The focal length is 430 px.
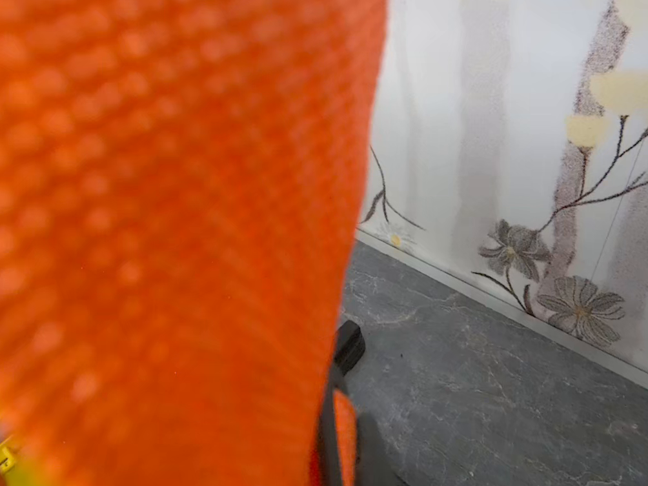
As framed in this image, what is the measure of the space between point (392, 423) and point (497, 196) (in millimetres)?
296

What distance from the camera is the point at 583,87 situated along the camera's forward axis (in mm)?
410

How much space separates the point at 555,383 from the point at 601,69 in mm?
355

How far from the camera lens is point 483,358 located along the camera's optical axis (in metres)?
0.591

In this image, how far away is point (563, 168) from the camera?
474 mm

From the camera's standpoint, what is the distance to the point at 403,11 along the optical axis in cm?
47.8

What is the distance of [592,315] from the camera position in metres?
0.572

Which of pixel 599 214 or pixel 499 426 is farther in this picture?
pixel 499 426

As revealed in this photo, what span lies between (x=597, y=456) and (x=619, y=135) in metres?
0.328

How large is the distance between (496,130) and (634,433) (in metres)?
0.357

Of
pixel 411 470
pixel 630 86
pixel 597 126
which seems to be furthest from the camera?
pixel 411 470

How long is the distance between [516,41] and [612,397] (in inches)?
16.10

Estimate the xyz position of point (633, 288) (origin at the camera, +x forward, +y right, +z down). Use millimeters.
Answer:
(510, 362, 47)

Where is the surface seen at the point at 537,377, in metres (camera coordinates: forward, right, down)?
(0.564, 0.271, 0.156)

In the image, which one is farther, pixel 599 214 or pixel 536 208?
pixel 536 208

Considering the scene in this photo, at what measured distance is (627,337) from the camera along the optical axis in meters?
0.554

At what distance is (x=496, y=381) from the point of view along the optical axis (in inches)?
22.45

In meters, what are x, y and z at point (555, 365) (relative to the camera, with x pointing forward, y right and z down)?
(0.570, 0.298, 0.144)

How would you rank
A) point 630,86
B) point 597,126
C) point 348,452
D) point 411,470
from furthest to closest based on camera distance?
point 411,470 → point 597,126 → point 630,86 → point 348,452

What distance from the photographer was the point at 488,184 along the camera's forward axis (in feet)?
1.818

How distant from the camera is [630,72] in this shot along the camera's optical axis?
1.240 feet

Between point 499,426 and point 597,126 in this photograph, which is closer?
point 597,126

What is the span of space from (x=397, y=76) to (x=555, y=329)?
1.258 ft
